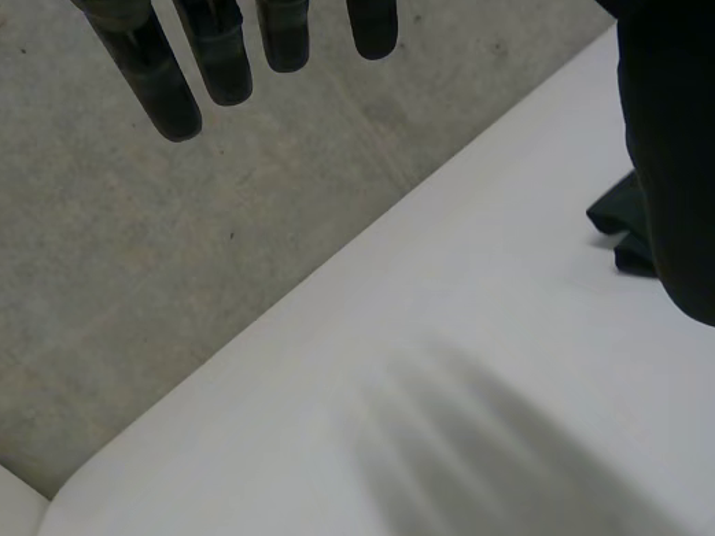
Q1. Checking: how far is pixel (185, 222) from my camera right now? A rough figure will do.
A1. 0.64 metres

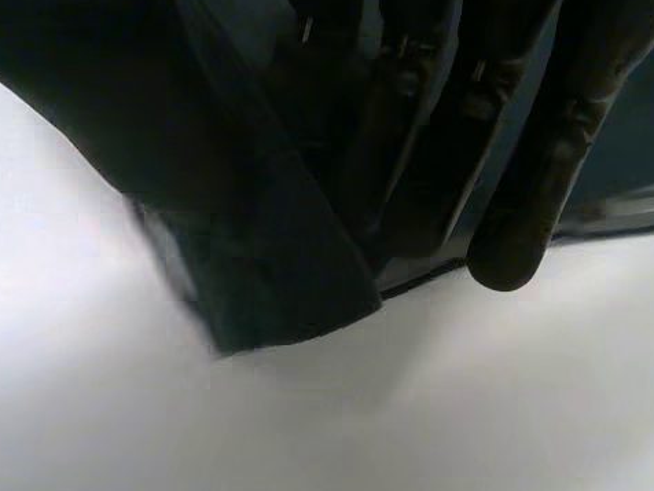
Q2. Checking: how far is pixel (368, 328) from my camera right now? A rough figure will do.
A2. 0.36 metres

